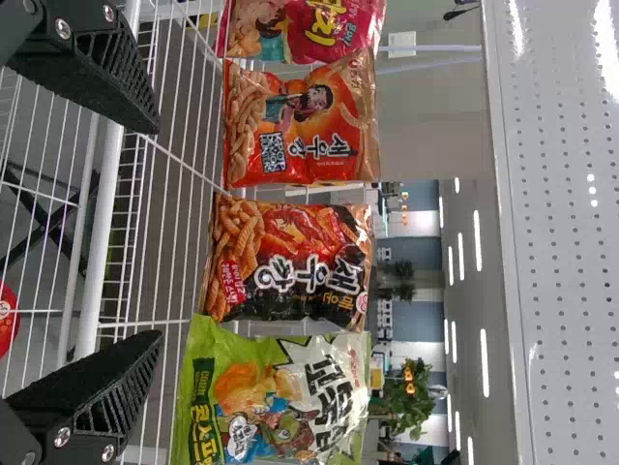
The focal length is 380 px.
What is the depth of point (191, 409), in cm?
38.1
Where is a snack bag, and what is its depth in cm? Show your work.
Position in the image: (297, 131)
Edges: (224, 122), (374, 115)
Span in the image = sqrt((374 - 224)**2 + (122 - 115)**2) = 150 px
Actual span ~ 19.1 cm
Depth = focal length * actual span / span in the image = 380 * 19.1 / 150 = 48.4 cm
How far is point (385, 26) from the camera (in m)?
1.687
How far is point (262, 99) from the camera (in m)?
0.481
